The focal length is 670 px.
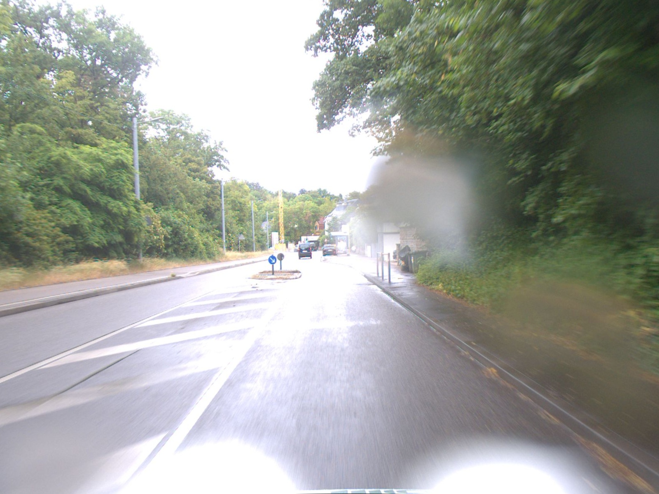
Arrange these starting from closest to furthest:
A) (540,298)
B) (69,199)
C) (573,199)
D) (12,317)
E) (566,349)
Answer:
(566,349) → (573,199) → (540,298) → (12,317) → (69,199)

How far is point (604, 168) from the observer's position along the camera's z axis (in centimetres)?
1024

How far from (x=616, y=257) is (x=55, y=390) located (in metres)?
7.79

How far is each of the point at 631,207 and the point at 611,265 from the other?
95cm

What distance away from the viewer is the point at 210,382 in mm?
7422

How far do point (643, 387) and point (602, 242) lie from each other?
4.37 m

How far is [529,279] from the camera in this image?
42.2 ft

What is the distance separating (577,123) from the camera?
11516 mm

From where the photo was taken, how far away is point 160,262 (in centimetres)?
4349

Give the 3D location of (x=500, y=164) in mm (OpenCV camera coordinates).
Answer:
(4289, -1987, 16581)

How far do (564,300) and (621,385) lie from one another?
119 inches

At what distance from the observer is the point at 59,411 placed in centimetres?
627

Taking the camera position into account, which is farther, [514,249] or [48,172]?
[48,172]

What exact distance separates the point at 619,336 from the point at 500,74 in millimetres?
4661

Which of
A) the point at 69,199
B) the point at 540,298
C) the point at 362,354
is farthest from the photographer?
the point at 69,199

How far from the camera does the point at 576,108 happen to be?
9.54 meters

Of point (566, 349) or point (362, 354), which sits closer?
point (566, 349)

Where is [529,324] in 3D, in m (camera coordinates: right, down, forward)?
(3.39, 1.25, 11.18)

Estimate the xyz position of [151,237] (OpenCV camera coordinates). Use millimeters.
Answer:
(-10844, -564, 40866)

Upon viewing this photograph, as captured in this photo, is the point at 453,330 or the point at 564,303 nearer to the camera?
the point at 564,303

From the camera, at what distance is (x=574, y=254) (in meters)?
11.8

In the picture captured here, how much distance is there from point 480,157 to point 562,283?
6398 millimetres

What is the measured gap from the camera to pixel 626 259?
928cm
